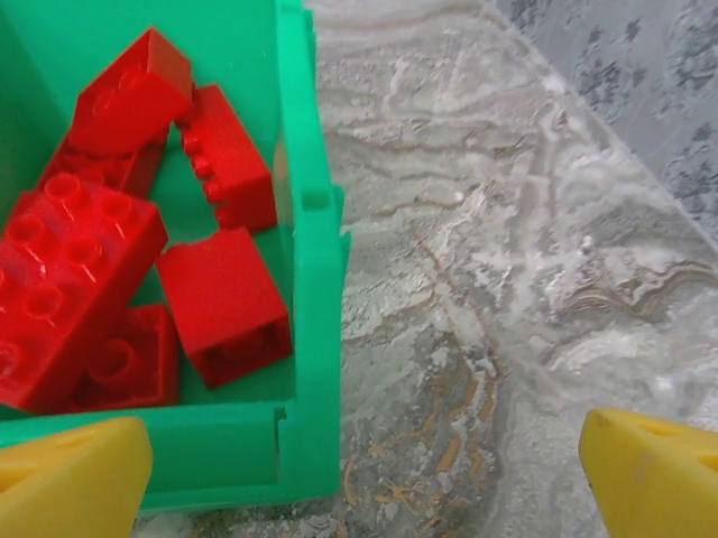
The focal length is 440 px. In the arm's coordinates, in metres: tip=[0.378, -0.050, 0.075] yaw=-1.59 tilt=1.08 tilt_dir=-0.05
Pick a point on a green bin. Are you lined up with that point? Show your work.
Green bin: at (309, 224)
Going straight down, the gripper lands at: (353, 486)
Offset right in the picture ≈ -0.013 m
Offset up in the picture ≈ 0.040 m
Picture right, in the arm's axes = (cos(yaw), sin(yaw)) = (cos(-1.59), sin(-1.59)) = (-0.019, -1.000)
Picture up, in the arm's axes = (-sin(yaw), cos(yaw)) = (1.000, -0.019)
Move = offset right × picture right + offset up × picture up = -0.013 × (-0.019, -1.000) + 0.040 × (1.000, -0.019) = (0.040, 0.012) m
New position = tip + move = (0.378, -0.050) + (0.040, 0.012) = (0.418, -0.038) m
Length of the move = √(0.040² + 0.012²) = 0.042 m
Lined up (within 0.02 m)? 0.042 ≥ 0.02, so no
